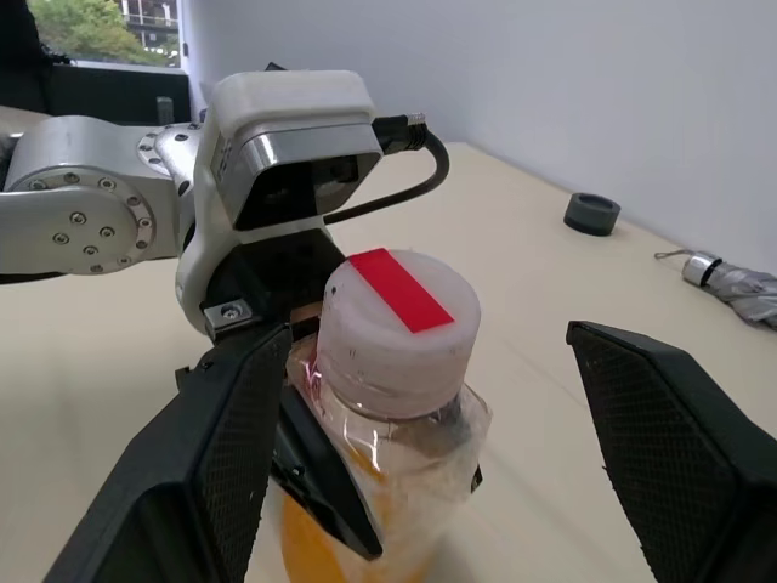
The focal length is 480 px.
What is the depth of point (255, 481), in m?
0.079
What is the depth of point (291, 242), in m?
0.180
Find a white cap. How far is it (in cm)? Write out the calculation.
Location: (395, 373)
Edge pixels: (320, 322), (472, 346)
Size in the image = sqrt((472 - 320)**2 + (346 - 322)**2) = 154 px
True size ~ 4.0 cm
Distance = focal length * true size / size in the image = 480 * 4.0 / 154 = 12.5 cm
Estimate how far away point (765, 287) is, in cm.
47.4
